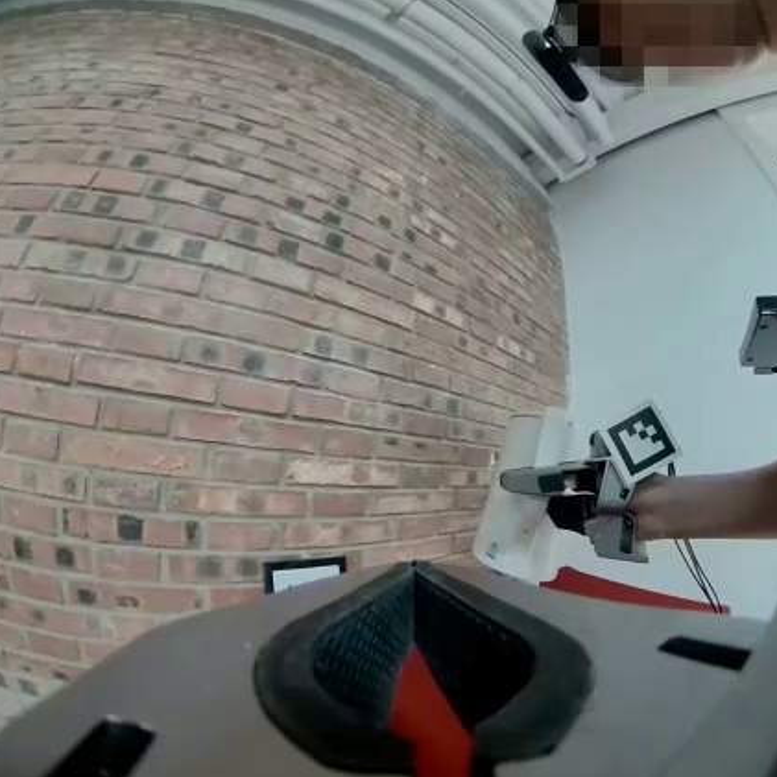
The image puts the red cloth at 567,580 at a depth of 0.84 m.
